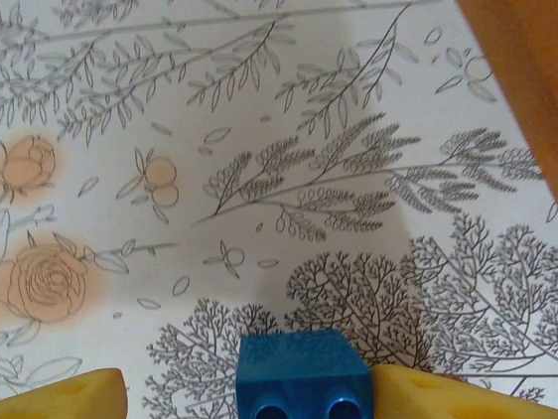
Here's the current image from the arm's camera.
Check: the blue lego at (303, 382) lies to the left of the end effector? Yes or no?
no
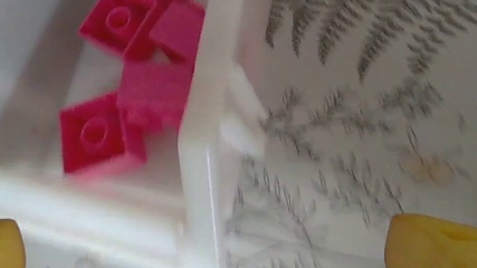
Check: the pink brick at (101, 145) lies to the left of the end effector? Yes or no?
yes
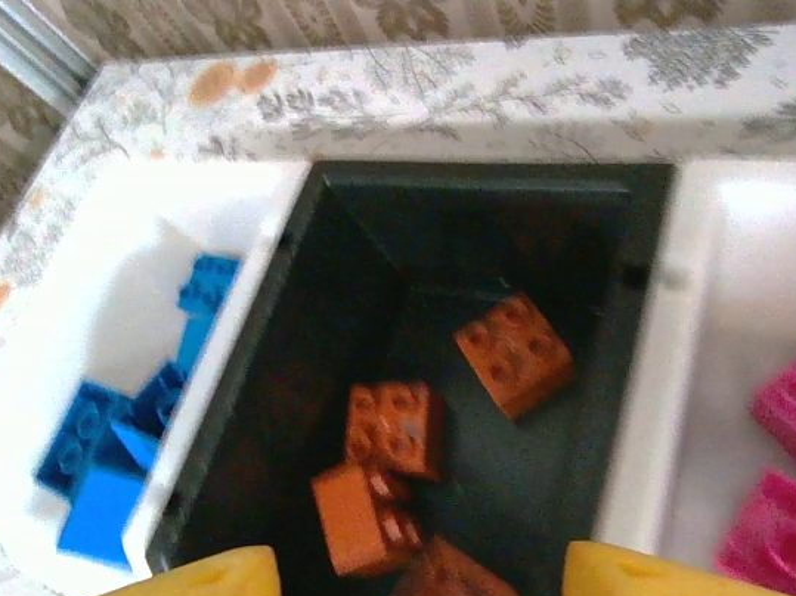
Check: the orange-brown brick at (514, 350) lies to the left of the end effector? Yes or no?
no
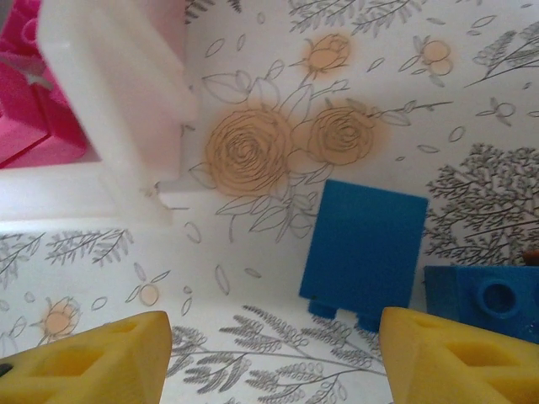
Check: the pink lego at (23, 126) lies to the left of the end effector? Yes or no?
yes
